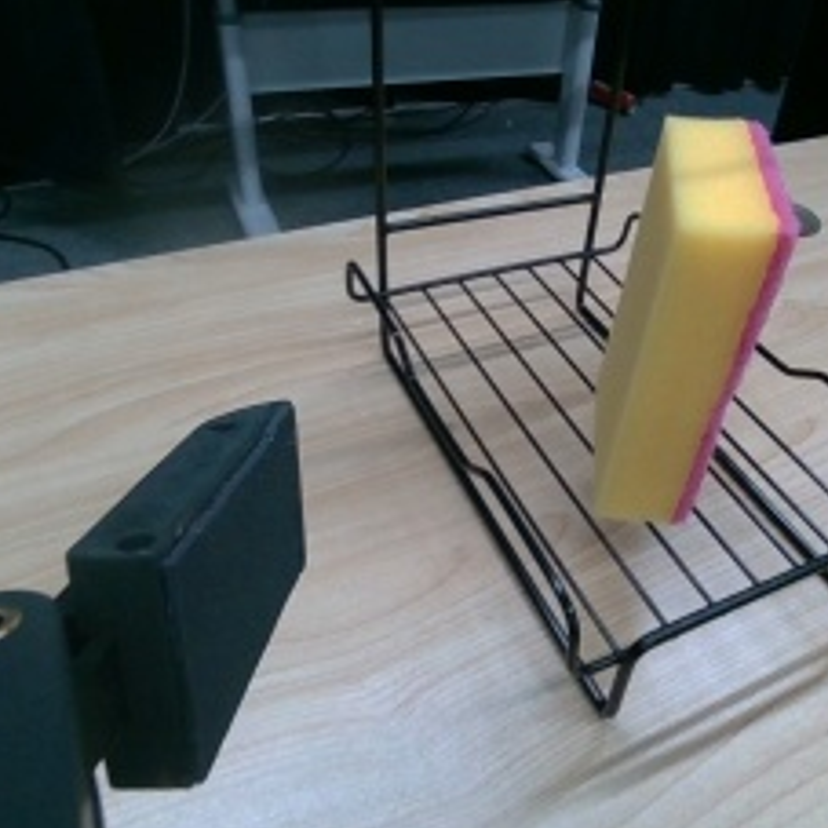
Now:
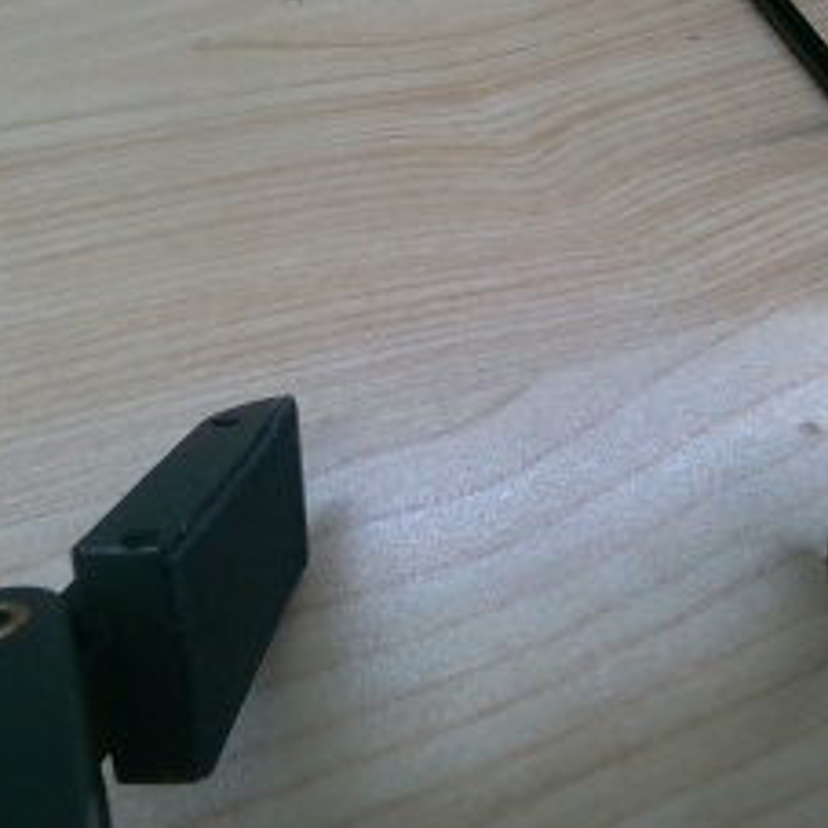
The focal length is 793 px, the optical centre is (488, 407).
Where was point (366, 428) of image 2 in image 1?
out of view
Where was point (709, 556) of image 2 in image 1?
out of view
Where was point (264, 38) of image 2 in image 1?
hidden
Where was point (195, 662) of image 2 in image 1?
on the gripper
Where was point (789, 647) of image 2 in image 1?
out of view
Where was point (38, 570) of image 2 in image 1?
out of view
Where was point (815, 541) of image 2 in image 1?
out of view
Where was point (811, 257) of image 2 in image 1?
[556, 781]
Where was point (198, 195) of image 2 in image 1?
hidden
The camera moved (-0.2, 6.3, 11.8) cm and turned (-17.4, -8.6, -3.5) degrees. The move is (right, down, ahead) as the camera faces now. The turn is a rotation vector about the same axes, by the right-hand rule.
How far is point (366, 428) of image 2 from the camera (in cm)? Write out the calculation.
In image 1: out of view, so can't triangulate
Estimated depth ≈ 11.4 cm
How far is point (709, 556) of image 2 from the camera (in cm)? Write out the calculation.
In image 1: out of view, so can't triangulate
Estimated depth ≈ 10.5 cm
